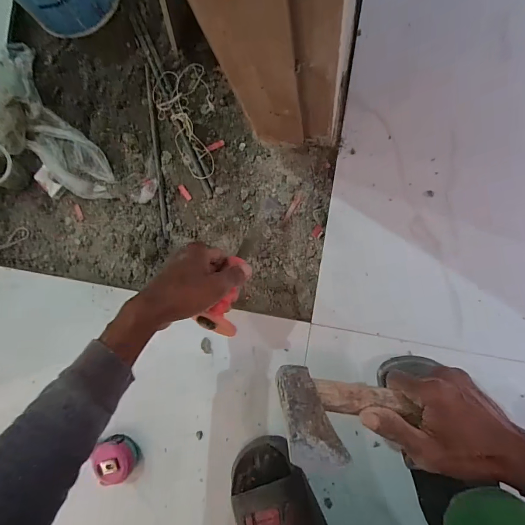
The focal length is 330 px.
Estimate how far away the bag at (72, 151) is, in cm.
57.7
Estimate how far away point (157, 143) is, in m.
0.563
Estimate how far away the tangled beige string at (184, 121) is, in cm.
54.7
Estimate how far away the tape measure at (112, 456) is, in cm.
53.2
